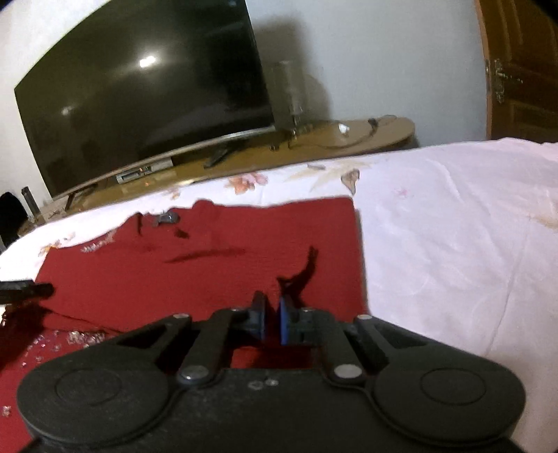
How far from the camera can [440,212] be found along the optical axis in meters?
0.22

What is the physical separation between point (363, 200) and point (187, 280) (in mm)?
190

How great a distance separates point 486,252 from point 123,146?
103.5 cm

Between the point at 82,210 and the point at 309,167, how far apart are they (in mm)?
910

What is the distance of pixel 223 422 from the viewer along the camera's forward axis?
0.133 feet

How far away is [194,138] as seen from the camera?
789 millimetres

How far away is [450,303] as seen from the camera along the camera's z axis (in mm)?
136

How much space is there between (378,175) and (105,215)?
0.45 m

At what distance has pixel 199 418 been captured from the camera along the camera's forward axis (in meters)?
0.04

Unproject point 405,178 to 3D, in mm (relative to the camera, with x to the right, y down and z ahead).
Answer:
(162, -71, 283)

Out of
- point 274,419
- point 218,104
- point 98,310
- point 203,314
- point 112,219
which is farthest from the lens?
point 218,104

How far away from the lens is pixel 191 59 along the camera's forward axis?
628mm

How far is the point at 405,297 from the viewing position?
0.497 feet

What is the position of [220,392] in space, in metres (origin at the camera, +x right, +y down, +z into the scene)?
(-0.011, 0.035, 0.049)

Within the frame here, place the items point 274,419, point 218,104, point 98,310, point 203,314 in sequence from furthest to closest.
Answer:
point 218,104 > point 98,310 > point 203,314 > point 274,419

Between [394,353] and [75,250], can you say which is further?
[75,250]

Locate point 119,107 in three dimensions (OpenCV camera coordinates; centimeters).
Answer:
(-54.3, -45.5, 71.8)

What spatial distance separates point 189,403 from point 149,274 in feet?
0.55

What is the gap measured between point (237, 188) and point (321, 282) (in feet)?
0.77

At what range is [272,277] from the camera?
0.526ft

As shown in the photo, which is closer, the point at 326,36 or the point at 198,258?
the point at 198,258

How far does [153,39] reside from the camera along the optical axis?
579 millimetres

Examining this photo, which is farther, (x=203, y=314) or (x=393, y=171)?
(x=393, y=171)
